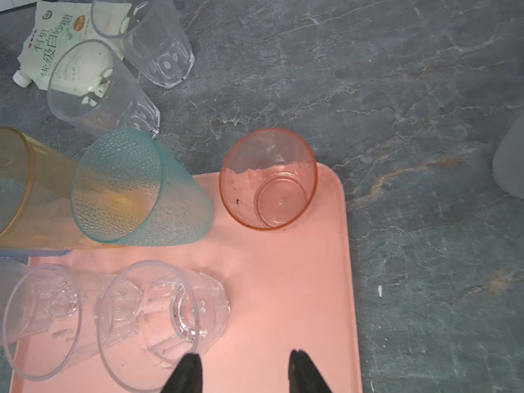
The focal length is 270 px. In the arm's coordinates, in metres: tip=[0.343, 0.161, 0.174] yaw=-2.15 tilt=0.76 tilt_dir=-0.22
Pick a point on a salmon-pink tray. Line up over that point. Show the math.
Salmon-pink tray: at (283, 285)
Where the gripper would land: (296, 313)
Gap right in the image ≈ -0.011 m
Gap up in the image ≈ 0.024 m
Image right, in the arm's axes = (cos(yaw), sin(yaw)) = (cos(-2.15), sin(-2.15)) = (-0.547, -0.837)
Image up, in the arm's axes = (-sin(yaw), cos(yaw)) = (0.837, -0.547)
Move = gap right * image right + gap up * image up = -0.011 * (-0.547, -0.837) + 0.024 * (0.837, -0.547) = (0.026, -0.004) m
Target = tip + move = (0.343, 0.161) + (0.026, -0.004) = (0.369, 0.157) m
Length of the move = sqrt(0.026^2 + (-0.004)^2) = 0.026 m
Lined up before moving (within 0.02 m)? 0.026 >= 0.02, so no
